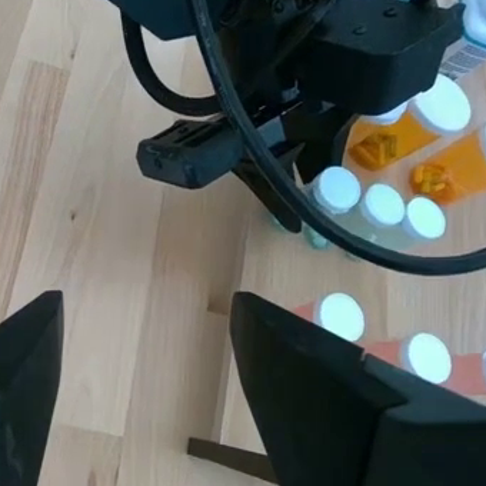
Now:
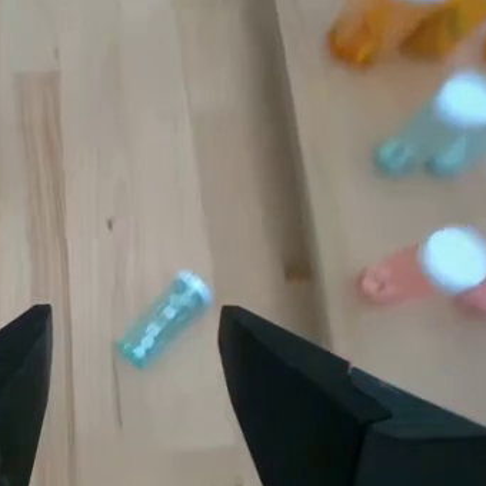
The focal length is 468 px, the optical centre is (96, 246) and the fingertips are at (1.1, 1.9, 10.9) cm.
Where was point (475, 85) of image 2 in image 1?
[394, 195]
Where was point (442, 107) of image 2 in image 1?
[366, 201]
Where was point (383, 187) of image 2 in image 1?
[305, 255]
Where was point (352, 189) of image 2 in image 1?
[280, 251]
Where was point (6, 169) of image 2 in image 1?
out of view
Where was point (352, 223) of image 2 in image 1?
[272, 276]
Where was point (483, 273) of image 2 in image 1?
[357, 335]
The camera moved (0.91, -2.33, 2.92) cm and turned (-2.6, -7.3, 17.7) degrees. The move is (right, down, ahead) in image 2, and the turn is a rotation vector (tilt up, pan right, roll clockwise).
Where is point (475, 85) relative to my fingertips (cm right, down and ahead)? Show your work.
Match in image 1: (394, 195)
Lens distortion: small
Without the rotation = (394, 195) rotated by (2.6, 7.3, -17.7) degrees = (451, 60)
Disparity in y = 60 - 85 = -25 px
Pixels from centre = 60 - 246 = -186 px
Depth = (focal length * move down - pixels from centre * move ahead) / disparity = (468 * (-2.33) - (-186) * 2.92) / (-25) = (-1090.44 - (-543.12)) / (-25) = -547.32 / (-25) = 21.9 cm
Right of the camera: about 18.0 cm
Down from the camera: about -7.7 cm
Offset = (right, down, depth) - fingertips = (18.0, -7.7, 21.9) - (1.1, 1.9, 10.9) = (16.9, -9.6, 11.0) cm
Would the fingertips close on that exact spot? no
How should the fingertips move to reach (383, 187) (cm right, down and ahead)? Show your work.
Match in image 1: (305, 255)
Lens distortion: small
Without the rotation = (305, 255) rotated by (2.6, 7.3, -17.7) degrees = (370, 156)
Disparity in y = 156 - 187 = -31 px
Pixels from centre = 156 - 246 = -90 px
Depth = (focal length * move down - pixels from centre * move ahead) / disparity = (468 * (-2.33) - (-90) * 2.92) / (-31) = (-1090.44 - (-262.8)) / (-31) = -827.64 / (-31) = 26.7 cm
Right of the camera: about 16.6 cm
Down from the camera: about -3.4 cm
Offset = (right, down, depth) - fingertips = (16.6, -3.4, 26.7) - (1.1, 1.9, 10.9) = (15.5, -5.3, 15.8) cm
Would the fingertips close on that exact spot? no
